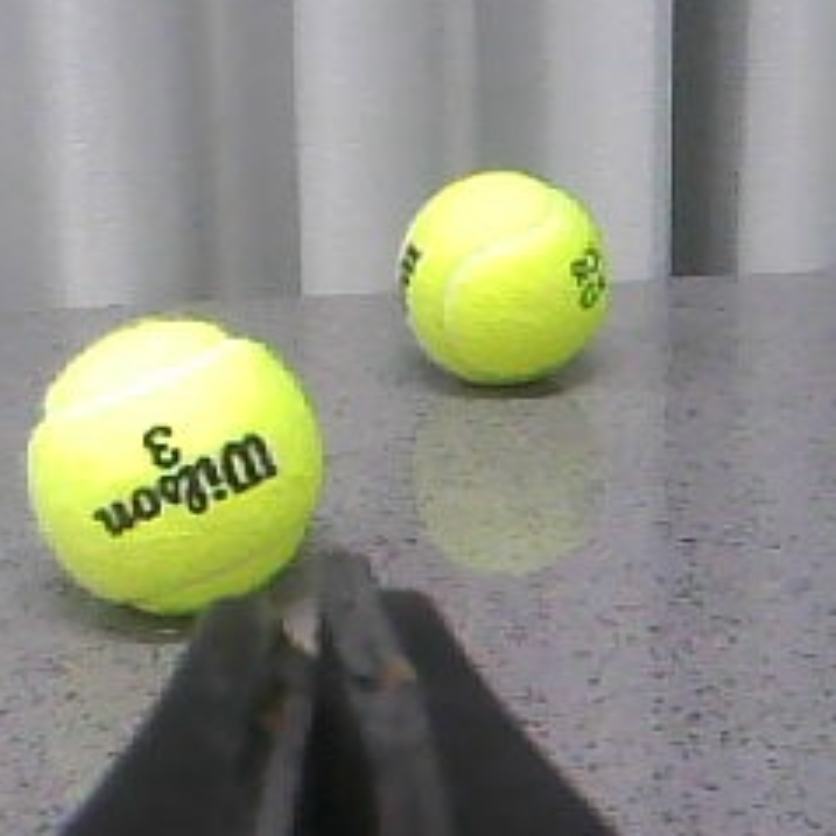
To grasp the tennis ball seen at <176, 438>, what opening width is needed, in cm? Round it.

Close to 6cm.

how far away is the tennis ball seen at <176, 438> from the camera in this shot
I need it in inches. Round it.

Approximately 15in.

